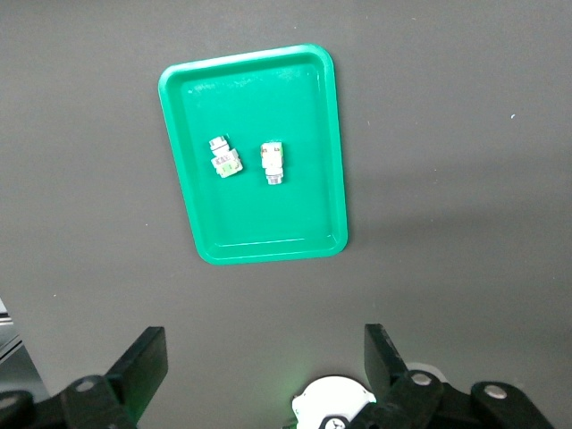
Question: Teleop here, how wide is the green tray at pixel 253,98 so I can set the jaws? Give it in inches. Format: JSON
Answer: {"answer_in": 10.3}

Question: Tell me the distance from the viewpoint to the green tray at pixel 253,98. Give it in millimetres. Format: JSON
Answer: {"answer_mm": 538}

